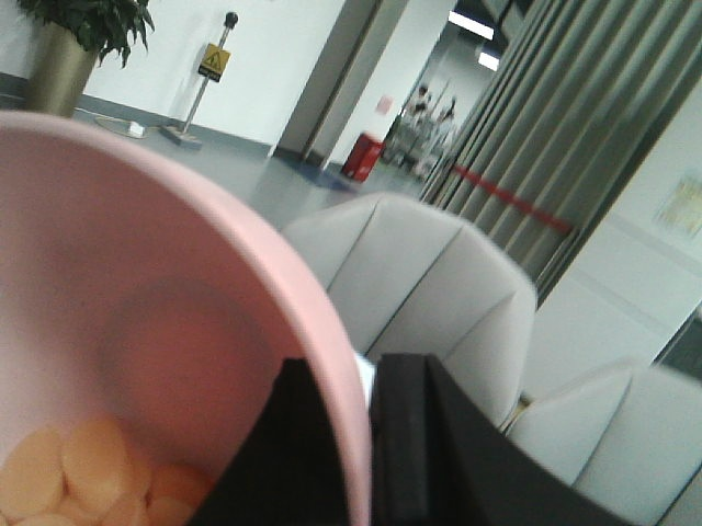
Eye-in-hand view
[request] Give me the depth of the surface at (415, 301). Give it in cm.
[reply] around 95.6 cm
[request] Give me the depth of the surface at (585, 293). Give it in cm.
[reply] around 274.8 cm
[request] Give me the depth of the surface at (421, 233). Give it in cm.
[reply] around 97.1 cm
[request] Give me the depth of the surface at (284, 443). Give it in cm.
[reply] around 8.7 cm
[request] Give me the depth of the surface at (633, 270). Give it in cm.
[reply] around 263.2 cm
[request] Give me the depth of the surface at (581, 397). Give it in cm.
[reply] around 80.3 cm
